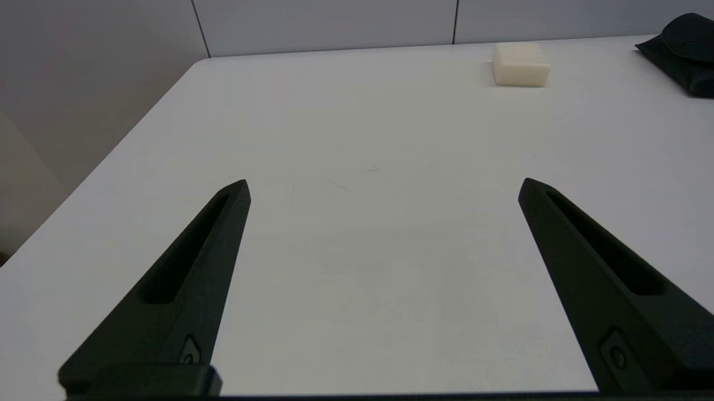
| the spot at pixel column 458, row 159 depth (from camera) | 34.0 centimeters |
| the spot at pixel column 97, row 279 depth (from camera) | 25.4 centimeters |
| the spot at pixel column 456, row 219 depth (from camera) | 27.9 centimeters |
| the spot at pixel column 609, row 136 depth (from camera) | 35.5 centimeters |
| the spot at pixel column 472, row 224 depth (from camera) | 27.5 centimeters |
| the spot at pixel column 44, row 301 depth (from camera) | 24.3 centimeters |
| the spot at pixel column 627, row 297 observed depth | 7.3 centimeters |
